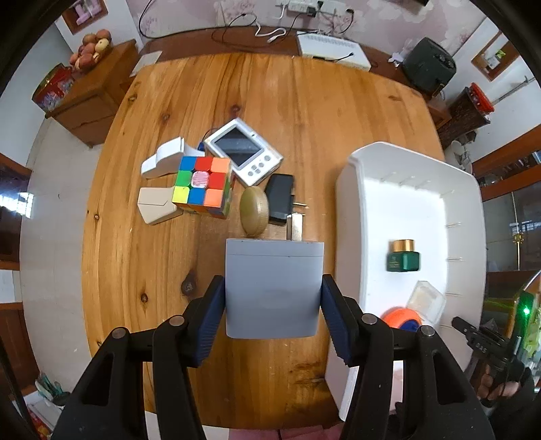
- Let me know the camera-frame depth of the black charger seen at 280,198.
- around 9.2 inches
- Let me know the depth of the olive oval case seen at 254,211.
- around 8.2 inches
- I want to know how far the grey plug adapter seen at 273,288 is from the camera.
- around 3.9 inches
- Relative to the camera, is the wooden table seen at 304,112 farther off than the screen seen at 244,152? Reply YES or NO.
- YES
